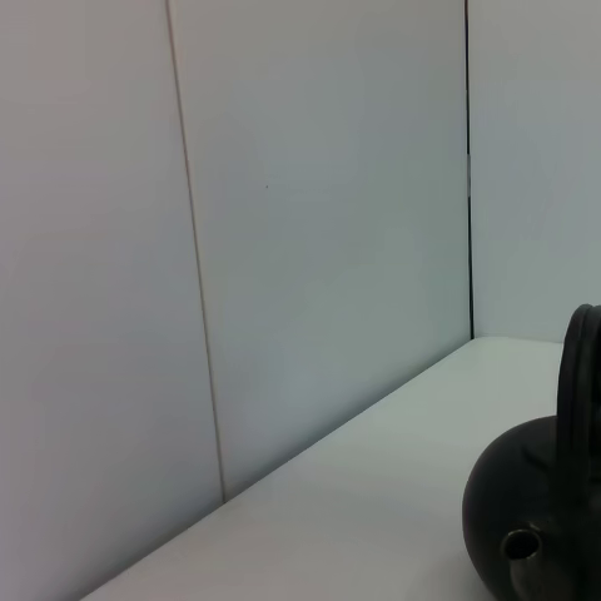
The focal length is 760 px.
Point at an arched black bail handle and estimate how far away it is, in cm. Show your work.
Location: (594, 334)
Endpoints: (568, 493), (600, 305)
Size in pixels = sqrt((600 - 568)^2 + (493 - 305)^2) = 191 px
True size: about 9.2 cm
Depth = focal length * true size / size in pixels = 760 * 9.2 / 191 = 36.6 cm
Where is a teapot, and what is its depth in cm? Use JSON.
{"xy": [591, 506], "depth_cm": 34.2}
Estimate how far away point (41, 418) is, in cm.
42.1
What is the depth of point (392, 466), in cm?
57.0
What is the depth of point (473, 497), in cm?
38.9
